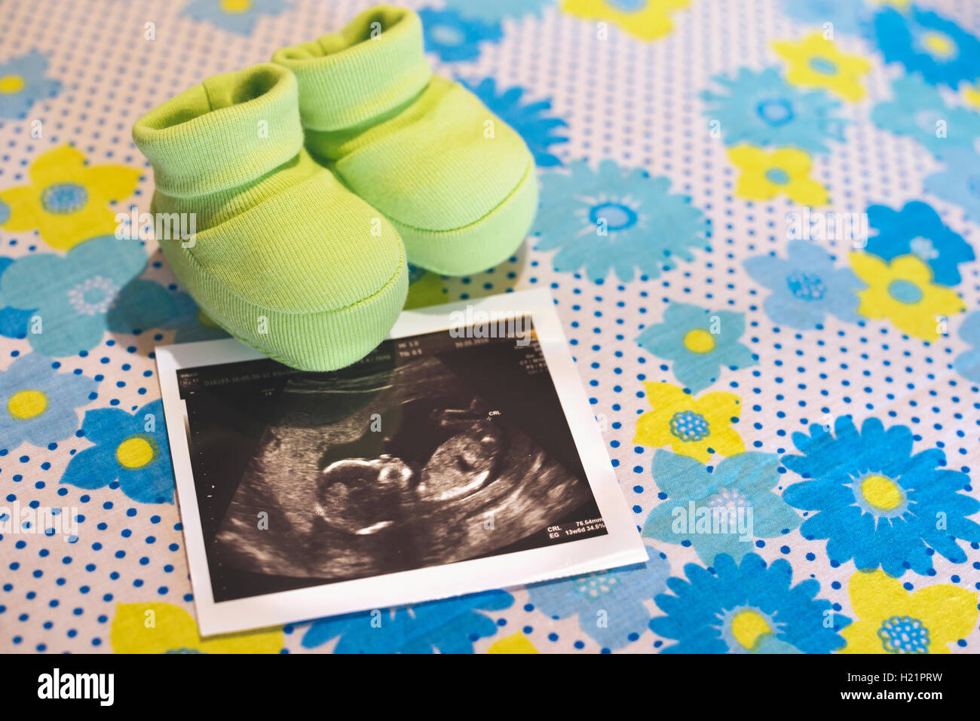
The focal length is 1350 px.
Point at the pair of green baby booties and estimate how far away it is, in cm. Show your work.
Pixel: (332, 188)
Edge pixels: (162, 241), (520, 138)
Size in the image = √((520 - 162)² + (241 - 138)²) = 373 px
Physical size ≈ 9.9 cm
Distance from the camera = focal length × physical size / size in the image = 1350 × 9.9 / 373 = 35.8 cm
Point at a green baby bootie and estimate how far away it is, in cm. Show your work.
Pixel: (271, 224)
Edge pixels: (182, 95), (362, 356)
Size in the image = √((362 - 182)² + (356 - 95)²) = 317 px
Physical size ≈ 8.2 cm
Distance from the camera = focal length × physical size / size in the image = 1350 × 8.2 / 317 = 34.9 cm
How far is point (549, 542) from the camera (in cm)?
34.4
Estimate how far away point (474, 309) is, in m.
0.391
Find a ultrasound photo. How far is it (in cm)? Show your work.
Pixel: (382, 463)
Edge pixels: (194, 481), (574, 443)
Size in the image = √((574 - 194)² + (481 - 443)²) = 382 px
Physical size ≈ 10.0 cm
Distance from the camera = focal length × physical size / size in the image = 1350 × 10.0 / 382 = 35.3 cm
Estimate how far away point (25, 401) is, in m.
0.364
